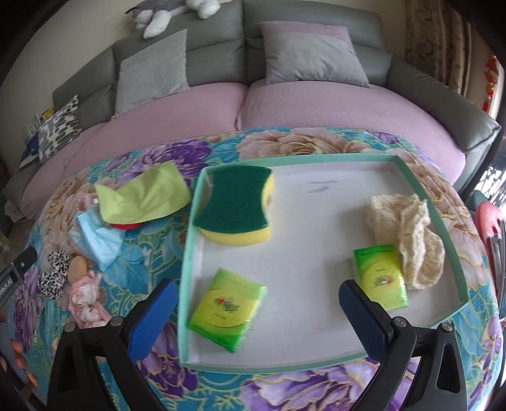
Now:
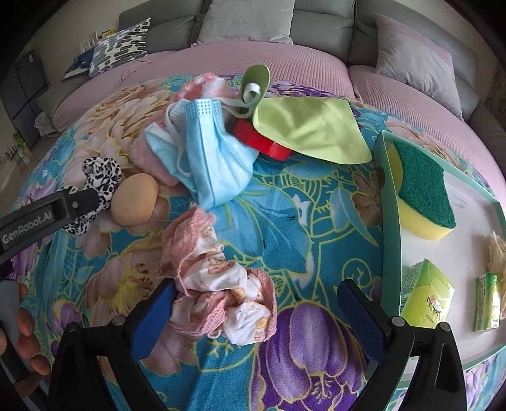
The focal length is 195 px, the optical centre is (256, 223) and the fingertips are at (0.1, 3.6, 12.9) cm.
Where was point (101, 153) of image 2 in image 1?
[58, 244]
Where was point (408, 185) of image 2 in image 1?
[204, 213]
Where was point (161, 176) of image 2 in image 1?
[85, 256]
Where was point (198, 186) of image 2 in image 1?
[95, 258]
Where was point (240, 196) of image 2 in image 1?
[119, 257]
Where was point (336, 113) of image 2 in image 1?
[166, 175]
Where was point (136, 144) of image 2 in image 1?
[71, 239]
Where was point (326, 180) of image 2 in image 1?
[164, 229]
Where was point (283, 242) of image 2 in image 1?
[137, 278]
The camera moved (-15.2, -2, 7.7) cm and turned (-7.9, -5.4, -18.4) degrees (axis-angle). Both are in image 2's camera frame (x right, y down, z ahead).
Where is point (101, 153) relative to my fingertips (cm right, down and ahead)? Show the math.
Same point in image 1: (58, 244)
Lens distortion: too large to triangulate
Depth ~ 18.8 cm
Right of the camera ~ -20.9 cm
Down from the camera ~ -9.4 cm
Offset = (right, down, depth) - fingertips = (-20.9, -9.4, 18.8) - (0.1, 3.6, 12.9) = (-21.0, -13.0, 5.9) cm
Between the fingers? no
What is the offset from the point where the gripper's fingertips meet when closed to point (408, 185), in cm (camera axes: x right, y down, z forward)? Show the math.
Same point in image 1: (204, 213)
Lens distortion: too large to triangulate
Depth ~ 12.4 cm
Right of the camera ~ 12.7 cm
Down from the camera ~ -3.1 cm
Offset = (right, down, depth) - fingertips = (12.7, -3.1, 12.4) - (0.1, 3.6, 12.9) = (12.6, -6.7, -0.5) cm
Between the fingers? no
